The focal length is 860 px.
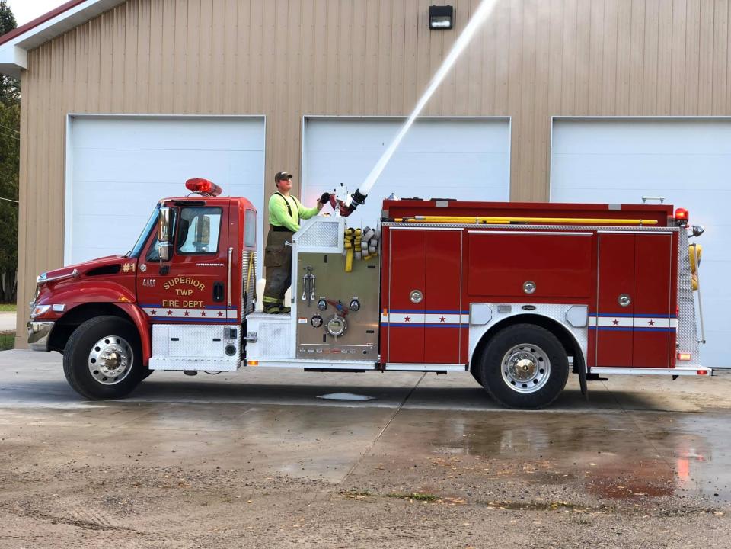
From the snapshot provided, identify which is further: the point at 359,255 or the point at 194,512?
the point at 359,255

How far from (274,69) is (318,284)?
675 centimetres

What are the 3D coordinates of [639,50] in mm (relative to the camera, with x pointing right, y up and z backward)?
(4668, 3811, -14625)

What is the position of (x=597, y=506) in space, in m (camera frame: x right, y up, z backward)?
(1.54, -1.54, -5.71)

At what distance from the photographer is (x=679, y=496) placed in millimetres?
6008

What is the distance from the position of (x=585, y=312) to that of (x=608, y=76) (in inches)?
257

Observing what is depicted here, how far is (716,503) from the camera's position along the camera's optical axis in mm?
5816

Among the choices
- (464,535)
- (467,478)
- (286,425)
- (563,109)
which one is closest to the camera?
(464,535)

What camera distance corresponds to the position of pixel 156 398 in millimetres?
10430

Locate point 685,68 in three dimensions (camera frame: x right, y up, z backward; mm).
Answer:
(5434, 3495, -14555)

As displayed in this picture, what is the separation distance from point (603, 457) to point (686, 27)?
9850 mm

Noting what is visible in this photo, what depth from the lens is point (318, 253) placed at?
9.91 meters

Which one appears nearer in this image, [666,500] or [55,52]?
[666,500]

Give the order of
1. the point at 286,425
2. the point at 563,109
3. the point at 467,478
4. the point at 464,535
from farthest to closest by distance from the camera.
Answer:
the point at 563,109, the point at 286,425, the point at 467,478, the point at 464,535

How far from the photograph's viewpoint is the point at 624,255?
962 cm

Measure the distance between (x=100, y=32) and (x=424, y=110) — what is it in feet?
20.2

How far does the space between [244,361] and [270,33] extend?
7410 millimetres

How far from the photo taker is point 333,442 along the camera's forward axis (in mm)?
7840

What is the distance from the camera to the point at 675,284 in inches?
378

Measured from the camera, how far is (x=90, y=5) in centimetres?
1538

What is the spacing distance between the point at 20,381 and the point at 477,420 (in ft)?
21.7

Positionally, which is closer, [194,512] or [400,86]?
[194,512]

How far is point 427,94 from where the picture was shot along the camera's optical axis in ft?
49.3
